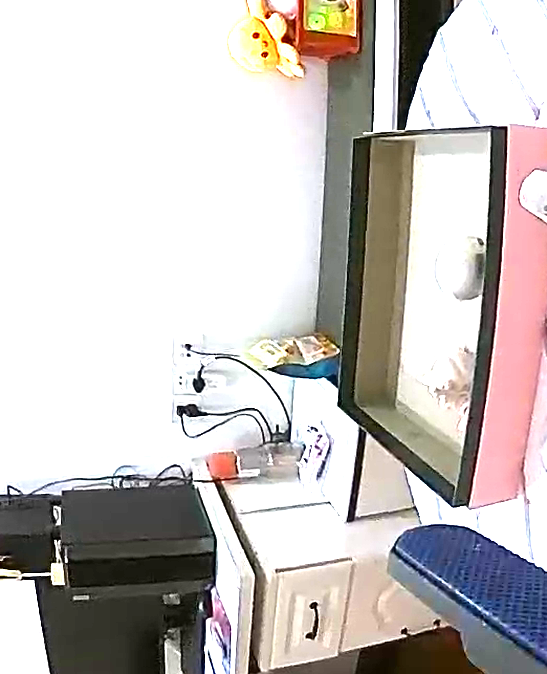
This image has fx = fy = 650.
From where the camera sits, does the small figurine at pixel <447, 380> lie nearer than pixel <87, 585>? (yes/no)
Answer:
yes
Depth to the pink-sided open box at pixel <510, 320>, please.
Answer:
0.43 m
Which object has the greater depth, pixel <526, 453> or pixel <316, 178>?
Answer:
pixel <316, 178>
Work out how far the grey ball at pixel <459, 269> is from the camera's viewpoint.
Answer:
0.43 m
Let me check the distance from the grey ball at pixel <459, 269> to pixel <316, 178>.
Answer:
1.26 m
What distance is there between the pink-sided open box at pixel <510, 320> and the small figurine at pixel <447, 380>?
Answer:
0.09 m
